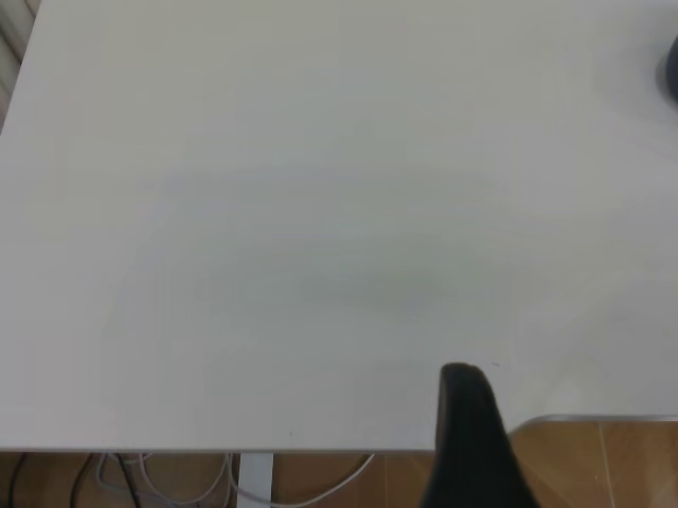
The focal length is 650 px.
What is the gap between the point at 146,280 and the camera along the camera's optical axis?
512 millimetres

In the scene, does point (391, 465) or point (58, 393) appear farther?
point (391, 465)

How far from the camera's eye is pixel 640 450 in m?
1.312

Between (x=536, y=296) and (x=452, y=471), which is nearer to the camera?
(x=452, y=471)

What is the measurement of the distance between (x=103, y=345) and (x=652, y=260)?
423 millimetres

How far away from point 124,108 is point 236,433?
1.035 feet

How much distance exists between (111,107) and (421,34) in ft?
0.964

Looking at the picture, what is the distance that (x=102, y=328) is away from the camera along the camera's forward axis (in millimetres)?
495

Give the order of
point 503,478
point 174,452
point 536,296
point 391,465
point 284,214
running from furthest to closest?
point 391,465, point 284,214, point 536,296, point 174,452, point 503,478

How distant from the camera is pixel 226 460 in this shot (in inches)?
53.30

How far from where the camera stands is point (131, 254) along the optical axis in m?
0.522

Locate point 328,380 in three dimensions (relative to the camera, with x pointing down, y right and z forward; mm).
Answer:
(86, -13, 471)

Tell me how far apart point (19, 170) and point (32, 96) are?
0.267 ft

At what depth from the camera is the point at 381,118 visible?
578mm

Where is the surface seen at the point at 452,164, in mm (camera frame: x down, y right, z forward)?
(-83, 91, 553)

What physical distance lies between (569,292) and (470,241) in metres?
0.084

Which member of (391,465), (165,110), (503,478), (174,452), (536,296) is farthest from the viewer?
(391,465)

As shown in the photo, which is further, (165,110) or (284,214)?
(165,110)

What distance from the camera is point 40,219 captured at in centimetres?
53.9

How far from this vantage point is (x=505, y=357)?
1.557ft

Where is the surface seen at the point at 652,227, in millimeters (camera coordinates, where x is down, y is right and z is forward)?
(-28, 243, 521)

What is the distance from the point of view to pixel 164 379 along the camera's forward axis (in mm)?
475

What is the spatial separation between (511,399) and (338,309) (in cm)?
14.1
